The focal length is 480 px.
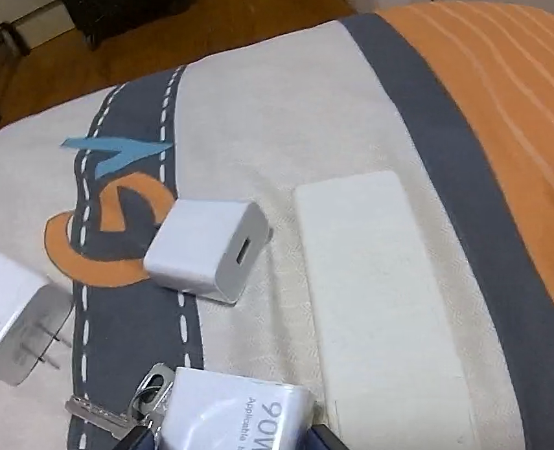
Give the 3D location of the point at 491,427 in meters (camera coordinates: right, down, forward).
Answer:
(0.076, 0.065, 0.145)

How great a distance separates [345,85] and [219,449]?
0.715 ft

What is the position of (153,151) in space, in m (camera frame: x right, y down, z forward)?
(-0.068, -0.043, 0.265)

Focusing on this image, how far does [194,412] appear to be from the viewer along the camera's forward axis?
123 millimetres

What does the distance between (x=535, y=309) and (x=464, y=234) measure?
0.142 ft

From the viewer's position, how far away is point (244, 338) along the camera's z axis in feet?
0.61

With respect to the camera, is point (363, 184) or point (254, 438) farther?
point (363, 184)

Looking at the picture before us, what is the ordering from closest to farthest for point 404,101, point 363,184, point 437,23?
point 363,184, point 404,101, point 437,23

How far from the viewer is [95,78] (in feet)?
4.02

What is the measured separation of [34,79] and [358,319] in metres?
1.46

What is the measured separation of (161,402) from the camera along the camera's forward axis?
173 mm

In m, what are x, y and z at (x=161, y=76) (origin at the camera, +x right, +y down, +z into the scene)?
(-0.080, -0.110, 0.333)

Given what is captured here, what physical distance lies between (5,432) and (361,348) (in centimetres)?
15.7

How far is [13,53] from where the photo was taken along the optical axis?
1.43 meters

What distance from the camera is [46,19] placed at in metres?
1.39

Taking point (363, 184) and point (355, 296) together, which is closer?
point (355, 296)

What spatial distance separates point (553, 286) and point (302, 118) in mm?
151

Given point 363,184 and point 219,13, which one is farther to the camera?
point 219,13

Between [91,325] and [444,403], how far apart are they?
0.15 metres

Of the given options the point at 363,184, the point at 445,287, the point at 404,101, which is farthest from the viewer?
the point at 404,101

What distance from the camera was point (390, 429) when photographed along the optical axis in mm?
142

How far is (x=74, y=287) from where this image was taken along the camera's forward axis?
8.47 inches

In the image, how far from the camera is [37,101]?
122.4cm
